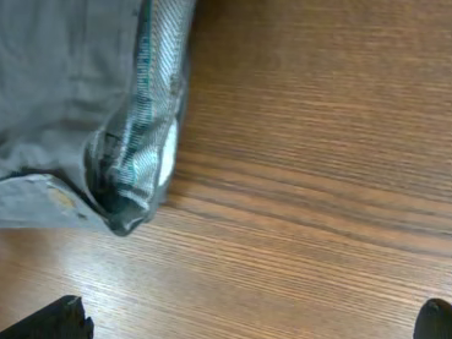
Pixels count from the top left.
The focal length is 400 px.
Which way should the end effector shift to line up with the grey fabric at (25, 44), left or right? left
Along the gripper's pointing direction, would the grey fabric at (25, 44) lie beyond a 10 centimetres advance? yes
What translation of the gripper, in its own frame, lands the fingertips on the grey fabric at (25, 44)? left by 12.6 centimetres, then up by 4.5 centimetres, then forward by 15.6 centimetres
